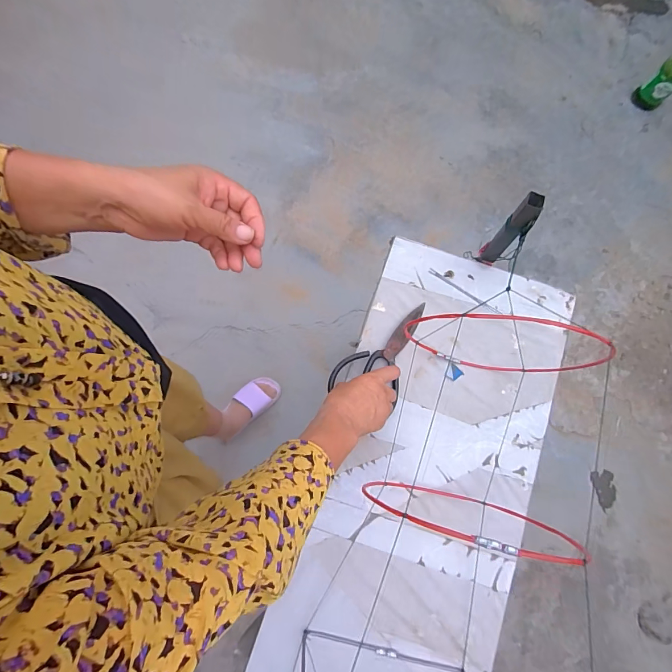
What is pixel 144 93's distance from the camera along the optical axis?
153.6 cm

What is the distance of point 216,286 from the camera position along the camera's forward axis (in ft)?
4.204

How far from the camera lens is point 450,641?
0.464 metres

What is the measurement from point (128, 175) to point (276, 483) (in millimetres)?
268

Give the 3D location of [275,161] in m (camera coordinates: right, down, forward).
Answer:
(-0.225, -0.648, 1.439)

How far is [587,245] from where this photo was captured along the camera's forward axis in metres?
1.393

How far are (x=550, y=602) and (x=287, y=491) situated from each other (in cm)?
123.6

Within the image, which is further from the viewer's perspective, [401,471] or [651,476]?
[651,476]

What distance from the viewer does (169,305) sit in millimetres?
1247

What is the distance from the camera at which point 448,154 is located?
1.463 metres

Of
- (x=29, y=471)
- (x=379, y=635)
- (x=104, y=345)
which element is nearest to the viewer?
(x=29, y=471)

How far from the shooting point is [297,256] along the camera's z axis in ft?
4.399

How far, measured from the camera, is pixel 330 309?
1.290 meters

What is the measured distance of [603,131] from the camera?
4.995ft

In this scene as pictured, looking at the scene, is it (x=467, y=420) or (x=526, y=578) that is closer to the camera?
(x=467, y=420)

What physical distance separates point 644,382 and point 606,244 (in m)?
0.520

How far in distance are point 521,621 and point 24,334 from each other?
1.428 metres

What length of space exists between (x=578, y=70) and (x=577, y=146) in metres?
0.362

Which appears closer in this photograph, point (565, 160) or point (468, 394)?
point (468, 394)

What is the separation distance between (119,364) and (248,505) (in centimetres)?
15.6

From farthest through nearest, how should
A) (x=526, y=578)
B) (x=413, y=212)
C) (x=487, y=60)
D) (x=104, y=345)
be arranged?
(x=487, y=60), (x=413, y=212), (x=526, y=578), (x=104, y=345)

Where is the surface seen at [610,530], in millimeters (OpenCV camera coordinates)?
(863, 612, 1137)

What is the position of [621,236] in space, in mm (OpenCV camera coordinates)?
(1072, -373, 1403)
